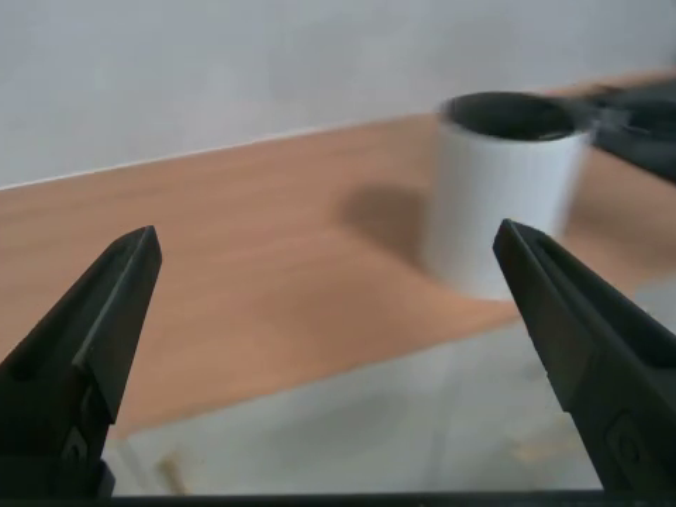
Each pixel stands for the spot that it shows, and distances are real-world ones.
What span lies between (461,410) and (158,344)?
44.1cm

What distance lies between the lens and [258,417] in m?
0.50

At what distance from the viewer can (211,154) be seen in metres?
0.92

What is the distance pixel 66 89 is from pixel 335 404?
0.70 m

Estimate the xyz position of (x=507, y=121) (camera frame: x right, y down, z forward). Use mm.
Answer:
(181, -142, 507)

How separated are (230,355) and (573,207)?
1.926 ft

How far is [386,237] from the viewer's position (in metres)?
0.68

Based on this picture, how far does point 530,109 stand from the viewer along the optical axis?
0.53 m

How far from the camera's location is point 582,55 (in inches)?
46.05

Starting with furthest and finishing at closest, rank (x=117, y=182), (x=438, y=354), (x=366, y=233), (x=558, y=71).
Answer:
(x=558, y=71) > (x=117, y=182) > (x=366, y=233) > (x=438, y=354)

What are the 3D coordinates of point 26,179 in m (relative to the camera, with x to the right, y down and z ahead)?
(-0.601, -0.143, 0.818)

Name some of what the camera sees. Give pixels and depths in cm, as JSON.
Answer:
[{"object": "holder", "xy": [502, 190], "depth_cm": 48.1}, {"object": "counter", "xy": [199, 282], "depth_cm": 58.7}]

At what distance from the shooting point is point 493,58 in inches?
42.19

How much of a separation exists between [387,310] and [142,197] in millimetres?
487

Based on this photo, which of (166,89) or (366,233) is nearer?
(366,233)

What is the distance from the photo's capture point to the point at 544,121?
498mm

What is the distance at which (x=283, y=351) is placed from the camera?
49.6cm

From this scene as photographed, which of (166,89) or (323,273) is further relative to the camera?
(166,89)
